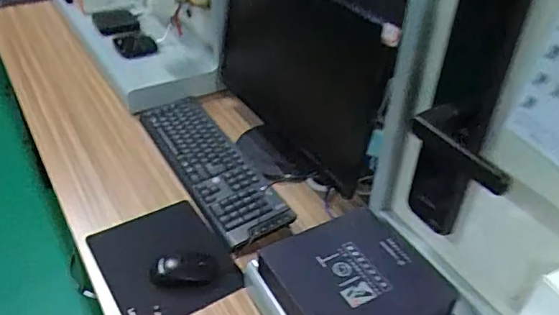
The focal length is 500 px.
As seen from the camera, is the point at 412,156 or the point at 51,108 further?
the point at 51,108

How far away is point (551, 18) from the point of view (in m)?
0.512

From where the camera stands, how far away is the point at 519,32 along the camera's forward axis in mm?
551

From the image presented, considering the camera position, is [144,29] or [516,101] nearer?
[516,101]

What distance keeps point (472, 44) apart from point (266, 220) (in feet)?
1.546

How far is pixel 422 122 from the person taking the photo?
0.631 m

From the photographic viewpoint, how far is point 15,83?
1.247 meters

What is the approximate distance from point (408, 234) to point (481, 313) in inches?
6.71

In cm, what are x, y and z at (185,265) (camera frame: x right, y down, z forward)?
(-15.2, 17.5, 80.6)

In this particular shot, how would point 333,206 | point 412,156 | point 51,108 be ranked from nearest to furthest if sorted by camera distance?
point 412,156 → point 333,206 → point 51,108

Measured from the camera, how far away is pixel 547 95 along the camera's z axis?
535 mm

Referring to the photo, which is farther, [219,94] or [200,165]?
[219,94]

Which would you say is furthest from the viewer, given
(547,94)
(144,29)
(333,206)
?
(144,29)

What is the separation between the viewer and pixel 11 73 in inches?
50.67

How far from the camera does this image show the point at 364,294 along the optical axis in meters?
0.672

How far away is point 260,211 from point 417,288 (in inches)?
13.42

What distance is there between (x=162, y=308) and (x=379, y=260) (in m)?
0.338

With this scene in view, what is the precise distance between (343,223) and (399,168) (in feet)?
0.408

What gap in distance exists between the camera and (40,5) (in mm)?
1608

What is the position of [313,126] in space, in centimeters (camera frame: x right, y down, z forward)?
(6.6, -6.0, 95.9)

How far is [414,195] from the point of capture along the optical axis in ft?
2.459

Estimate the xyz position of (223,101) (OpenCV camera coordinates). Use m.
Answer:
(-0.141, -0.143, 1.256)

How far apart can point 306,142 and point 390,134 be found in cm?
20.1
